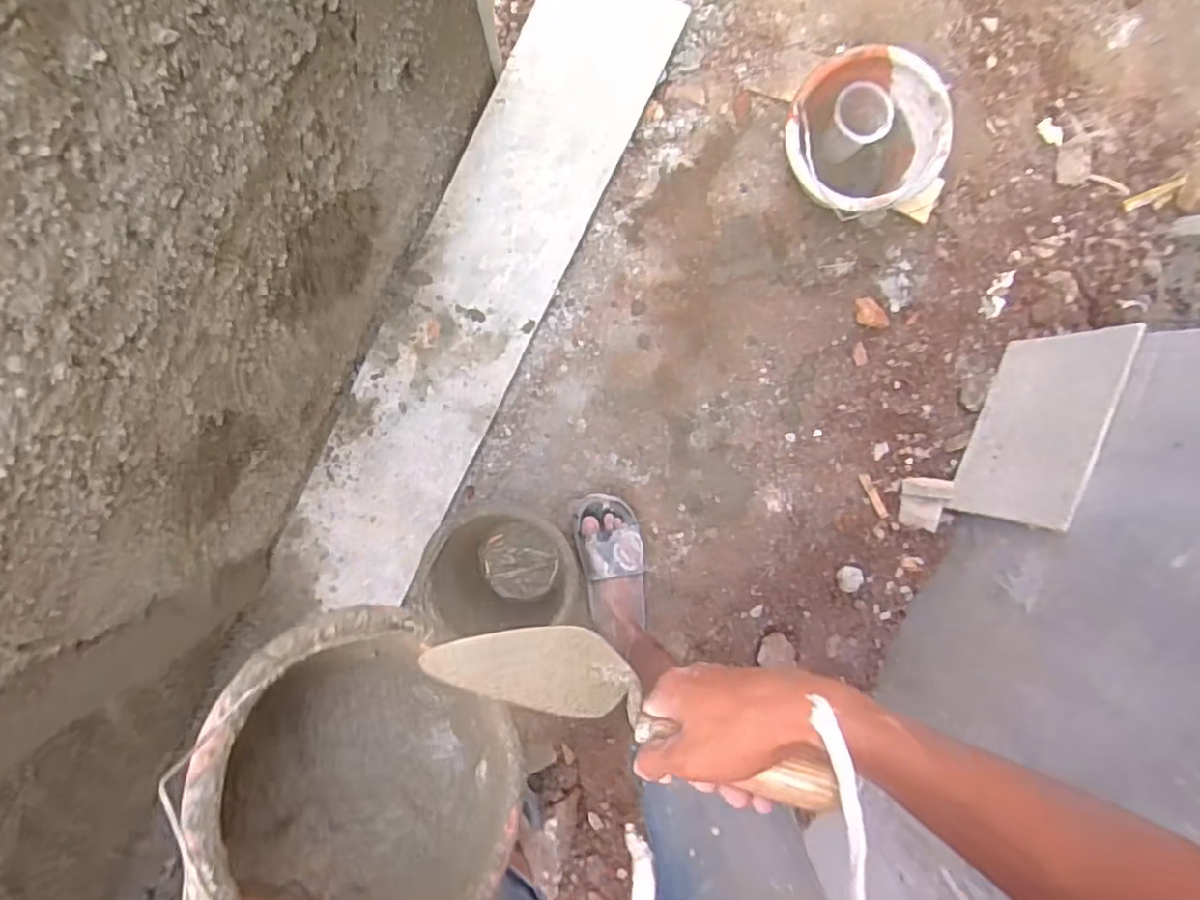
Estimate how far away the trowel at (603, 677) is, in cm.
48.5
